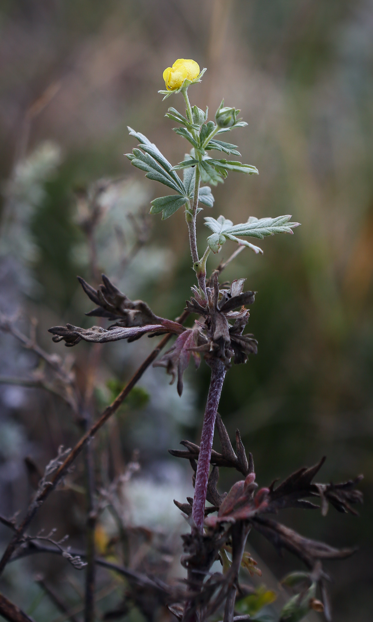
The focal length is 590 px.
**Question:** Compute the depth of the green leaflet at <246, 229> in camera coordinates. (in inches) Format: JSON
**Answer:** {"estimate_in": 5.7}

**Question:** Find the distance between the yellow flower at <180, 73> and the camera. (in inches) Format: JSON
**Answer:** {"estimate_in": 5.4}

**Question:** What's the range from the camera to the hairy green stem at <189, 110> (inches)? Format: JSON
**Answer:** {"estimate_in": 5.4}

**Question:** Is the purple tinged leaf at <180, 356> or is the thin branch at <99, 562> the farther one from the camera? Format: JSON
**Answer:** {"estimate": "thin branch"}

